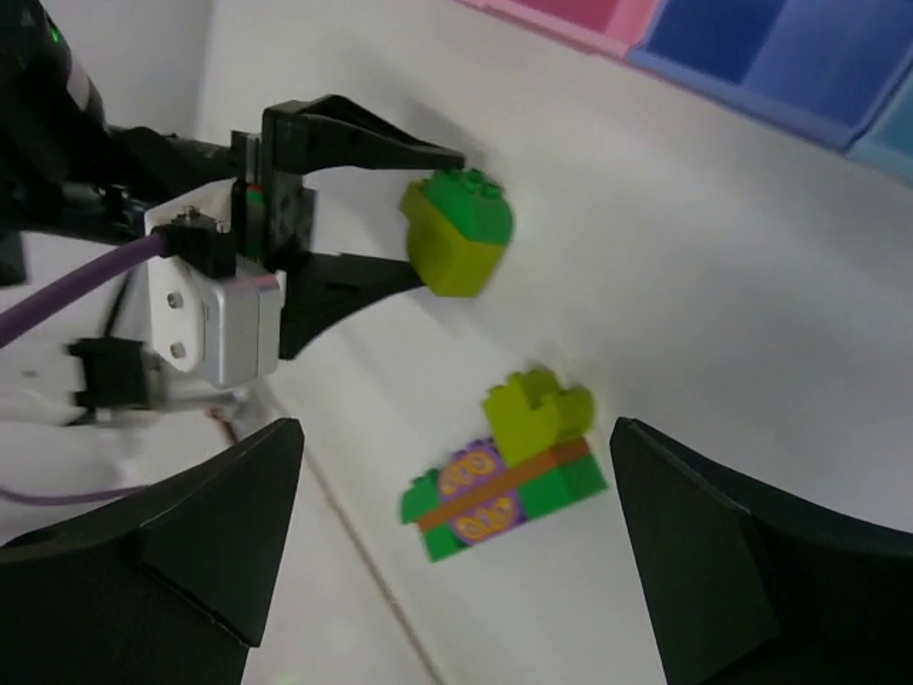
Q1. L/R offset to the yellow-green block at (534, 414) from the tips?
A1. Right 3.7 cm.

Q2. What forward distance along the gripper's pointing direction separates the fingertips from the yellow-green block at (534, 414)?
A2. About 7.6 cm.

